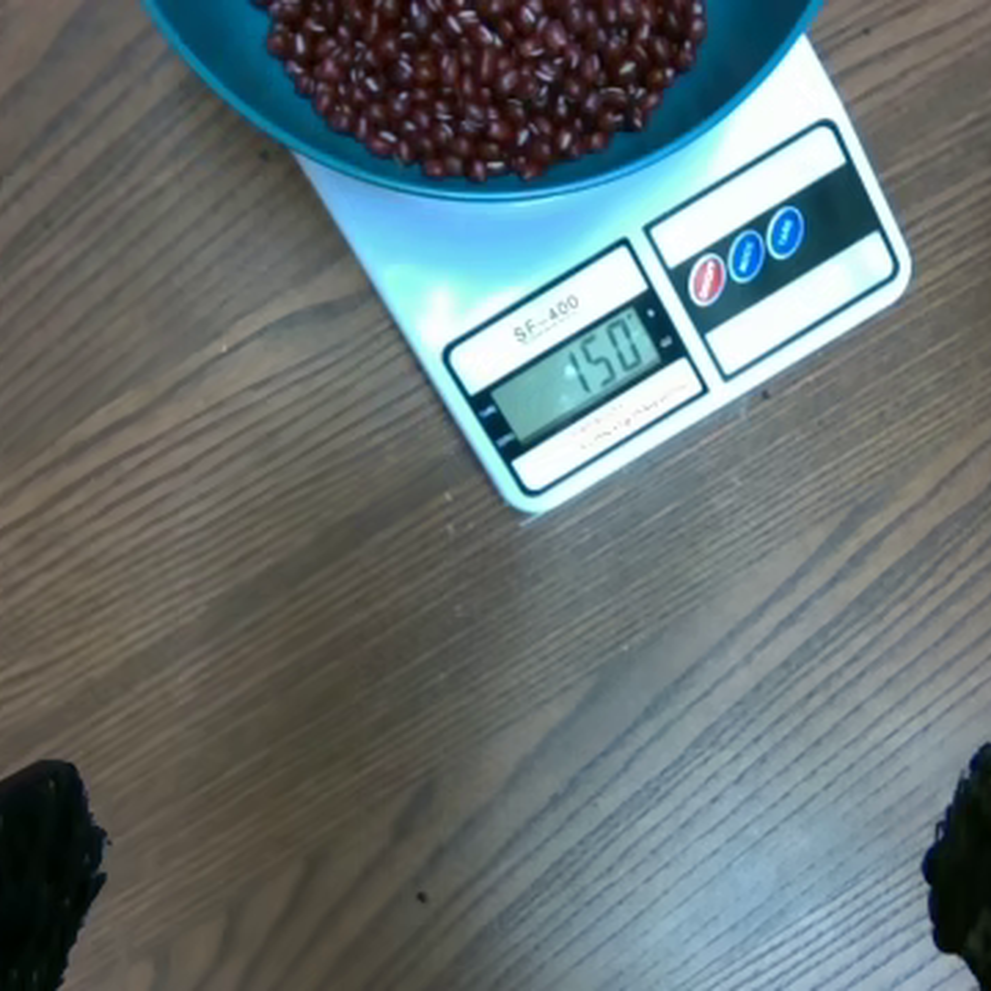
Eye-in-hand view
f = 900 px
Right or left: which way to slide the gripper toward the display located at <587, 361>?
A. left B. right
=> B
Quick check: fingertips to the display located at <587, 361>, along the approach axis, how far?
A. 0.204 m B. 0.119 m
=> A
